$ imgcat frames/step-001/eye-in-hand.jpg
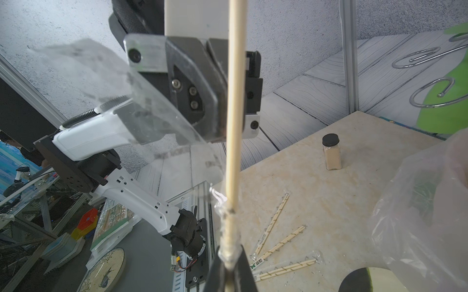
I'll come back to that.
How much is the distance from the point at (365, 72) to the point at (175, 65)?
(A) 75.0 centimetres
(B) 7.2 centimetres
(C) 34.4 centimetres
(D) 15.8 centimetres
A
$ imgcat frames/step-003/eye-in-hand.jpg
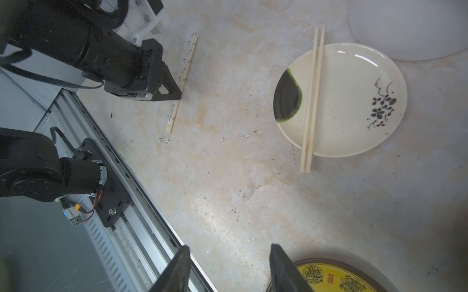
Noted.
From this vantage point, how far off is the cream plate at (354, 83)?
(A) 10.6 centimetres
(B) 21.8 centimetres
B
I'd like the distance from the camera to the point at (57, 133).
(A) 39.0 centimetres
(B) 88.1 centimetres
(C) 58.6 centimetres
A
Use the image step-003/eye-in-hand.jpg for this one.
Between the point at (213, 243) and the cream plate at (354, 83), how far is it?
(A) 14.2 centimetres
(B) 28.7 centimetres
B
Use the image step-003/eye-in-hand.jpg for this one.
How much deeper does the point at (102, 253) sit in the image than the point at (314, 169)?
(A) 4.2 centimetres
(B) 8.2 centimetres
B
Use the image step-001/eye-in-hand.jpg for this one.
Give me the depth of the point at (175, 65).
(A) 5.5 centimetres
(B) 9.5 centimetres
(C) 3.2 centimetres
B
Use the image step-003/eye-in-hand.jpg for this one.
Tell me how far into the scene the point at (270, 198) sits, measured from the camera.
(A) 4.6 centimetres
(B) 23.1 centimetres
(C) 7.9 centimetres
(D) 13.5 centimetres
B
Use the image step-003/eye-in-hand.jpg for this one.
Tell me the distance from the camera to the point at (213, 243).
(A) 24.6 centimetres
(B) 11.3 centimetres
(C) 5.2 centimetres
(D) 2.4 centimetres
A
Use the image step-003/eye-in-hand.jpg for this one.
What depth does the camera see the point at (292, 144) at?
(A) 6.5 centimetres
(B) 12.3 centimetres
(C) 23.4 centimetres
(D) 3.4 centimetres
C
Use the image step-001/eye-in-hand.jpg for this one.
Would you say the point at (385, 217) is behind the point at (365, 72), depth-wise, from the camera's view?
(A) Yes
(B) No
B
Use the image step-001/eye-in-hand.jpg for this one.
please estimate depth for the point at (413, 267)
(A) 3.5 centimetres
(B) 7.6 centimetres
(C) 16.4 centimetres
C
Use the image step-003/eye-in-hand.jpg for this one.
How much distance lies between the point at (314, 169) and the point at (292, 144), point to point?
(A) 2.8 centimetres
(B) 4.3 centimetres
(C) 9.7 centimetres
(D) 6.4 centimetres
B
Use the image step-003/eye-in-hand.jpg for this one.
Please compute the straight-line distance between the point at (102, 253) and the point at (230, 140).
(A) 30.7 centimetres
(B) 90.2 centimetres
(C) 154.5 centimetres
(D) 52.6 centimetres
A
